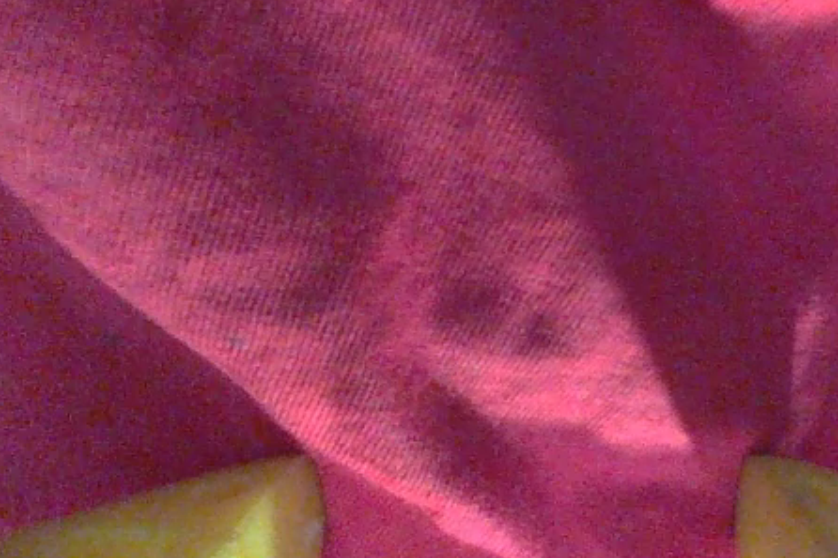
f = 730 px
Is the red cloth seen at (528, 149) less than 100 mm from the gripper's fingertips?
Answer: Yes
